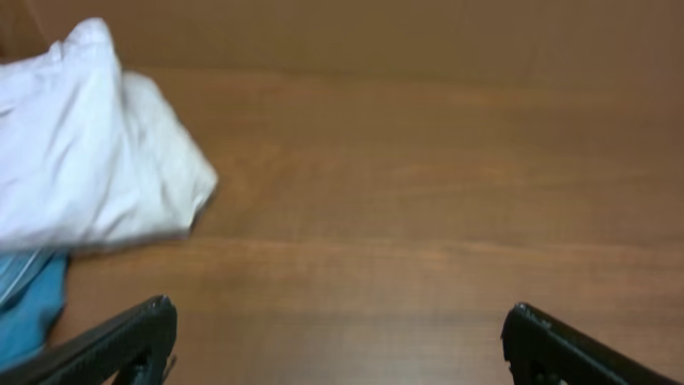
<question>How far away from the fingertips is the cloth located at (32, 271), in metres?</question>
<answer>0.280 metres</answer>
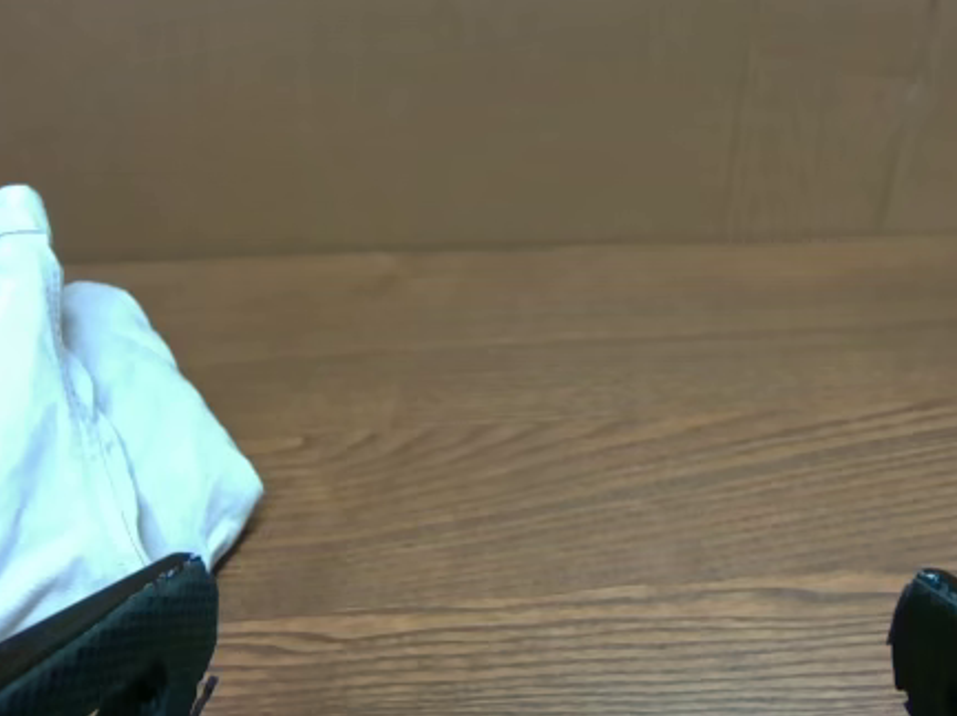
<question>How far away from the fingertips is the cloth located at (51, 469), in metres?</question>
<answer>0.280 metres</answer>
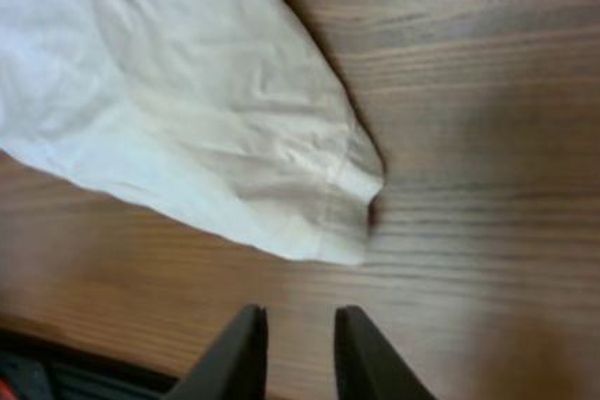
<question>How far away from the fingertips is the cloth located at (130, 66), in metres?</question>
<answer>0.242 metres</answer>
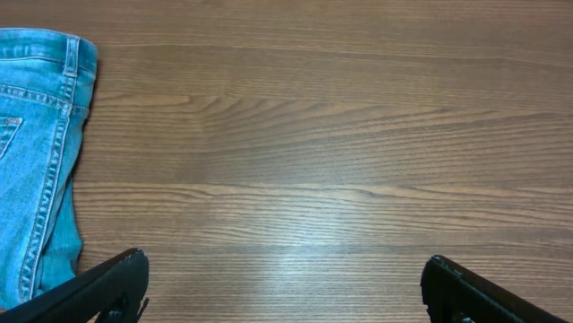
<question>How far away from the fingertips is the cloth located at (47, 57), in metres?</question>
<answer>0.386 metres</answer>
